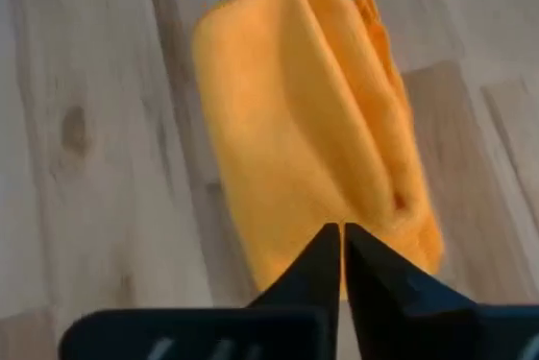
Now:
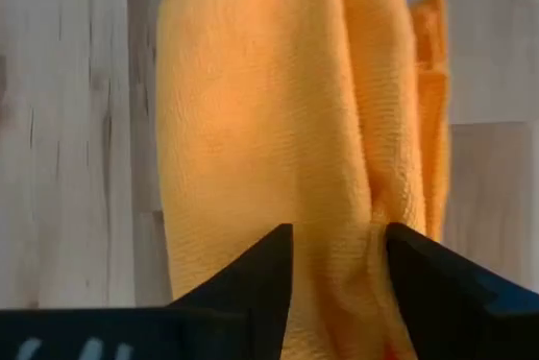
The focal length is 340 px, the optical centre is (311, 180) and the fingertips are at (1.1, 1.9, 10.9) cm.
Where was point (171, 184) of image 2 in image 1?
[226, 158]
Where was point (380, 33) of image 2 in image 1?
[335, 12]
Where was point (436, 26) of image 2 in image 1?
[367, 1]
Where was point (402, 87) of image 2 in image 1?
[360, 43]
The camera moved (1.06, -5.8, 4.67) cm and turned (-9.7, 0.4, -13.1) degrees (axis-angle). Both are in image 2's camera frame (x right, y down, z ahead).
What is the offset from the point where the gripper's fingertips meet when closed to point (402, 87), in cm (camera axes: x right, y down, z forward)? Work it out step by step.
In image 1: (360, 43)
Lens distortion: small
Without the rotation = (360, 43) rotated by (9.7, -0.4, 13.1) degrees = (401, -12)
Disparity in y = -12 − 87 = -99 px
Pixels from centre = -12 − 180 = -192 px
Depth = (focal length × move down − pixels from centre × move ahead) / disparity = (340 × (-5.8) − (-192) × 4.67) / (-99) = (-1972 − (-896.64)) / (-99) = -1075.36 / (-99) = 10.9 cm
Right of the camera = (x − centre x) × depth / focal length = (402 − 311) × 10.9 / 340 = 2.9 cm
Down from the camera = (y − centre y) × depth / focal length = (87 − 180) × 10.9 / 340 = -3.0 cm
From the fingertips = (right, down, depth) − fingertips = (2.9, -3.0, 10.9) − (1.1, 1.9, 10.9) = (1.8, -4.9, 0.0) cm
If I closed now, would that point be between the fingertips? no
